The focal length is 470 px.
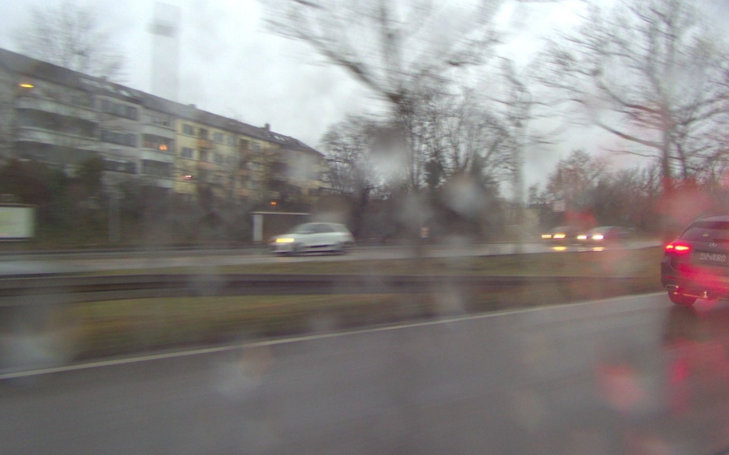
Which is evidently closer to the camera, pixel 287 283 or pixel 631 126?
pixel 287 283

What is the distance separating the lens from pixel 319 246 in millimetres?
22129

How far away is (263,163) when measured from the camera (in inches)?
1572

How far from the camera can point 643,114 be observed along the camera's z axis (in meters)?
17.2

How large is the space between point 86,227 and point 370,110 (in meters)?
25.8

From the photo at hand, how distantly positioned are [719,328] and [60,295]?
28.6ft

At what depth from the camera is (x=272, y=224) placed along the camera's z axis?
37135mm

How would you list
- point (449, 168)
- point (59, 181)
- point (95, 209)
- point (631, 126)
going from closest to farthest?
1. point (631, 126)
2. point (59, 181)
3. point (95, 209)
4. point (449, 168)

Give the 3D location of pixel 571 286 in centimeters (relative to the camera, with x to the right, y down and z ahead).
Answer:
(411, 112, 925)

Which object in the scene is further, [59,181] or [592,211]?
[592,211]

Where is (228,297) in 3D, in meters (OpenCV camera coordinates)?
(-2.45, 1.21, 8.41)

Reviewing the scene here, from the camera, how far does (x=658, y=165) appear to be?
17.8m

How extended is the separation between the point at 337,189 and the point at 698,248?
34.9 meters

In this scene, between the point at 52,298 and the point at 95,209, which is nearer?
the point at 52,298

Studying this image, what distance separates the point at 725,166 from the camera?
2351cm

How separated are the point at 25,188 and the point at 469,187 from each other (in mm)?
35174

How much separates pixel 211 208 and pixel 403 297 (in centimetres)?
3242

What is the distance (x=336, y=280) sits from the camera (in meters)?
7.53

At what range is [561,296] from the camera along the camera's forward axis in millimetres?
8769

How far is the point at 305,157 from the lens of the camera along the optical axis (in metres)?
37.3

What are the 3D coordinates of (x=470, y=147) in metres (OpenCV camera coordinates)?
(10.59, -7.66, 46.36)

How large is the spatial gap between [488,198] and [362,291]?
4631 centimetres

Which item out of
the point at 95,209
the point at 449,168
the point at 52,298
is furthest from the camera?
the point at 449,168
